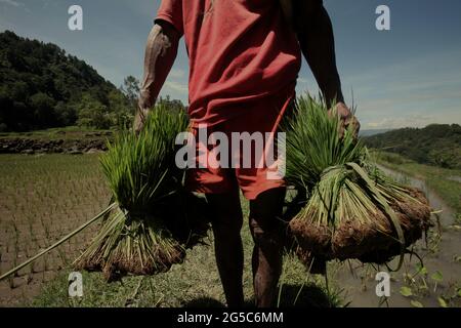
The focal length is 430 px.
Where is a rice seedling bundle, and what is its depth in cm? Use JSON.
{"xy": [147, 203], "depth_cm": 122.8}
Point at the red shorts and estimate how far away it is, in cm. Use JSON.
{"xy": [243, 171], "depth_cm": 116.4}
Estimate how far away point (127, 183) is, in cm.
119.2
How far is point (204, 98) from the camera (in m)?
1.165
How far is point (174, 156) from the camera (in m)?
1.295
